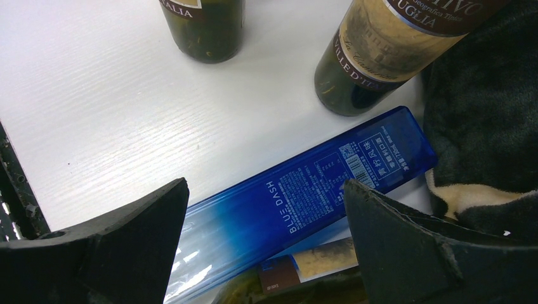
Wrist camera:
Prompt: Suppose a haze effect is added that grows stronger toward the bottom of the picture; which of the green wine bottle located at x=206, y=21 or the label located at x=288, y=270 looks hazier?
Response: The label.

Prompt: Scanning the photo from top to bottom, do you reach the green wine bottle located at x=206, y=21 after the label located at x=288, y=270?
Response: No.

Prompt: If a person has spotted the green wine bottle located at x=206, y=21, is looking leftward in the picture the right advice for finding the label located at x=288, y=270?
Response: No.

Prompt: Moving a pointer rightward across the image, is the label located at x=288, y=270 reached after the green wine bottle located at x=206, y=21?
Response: Yes.

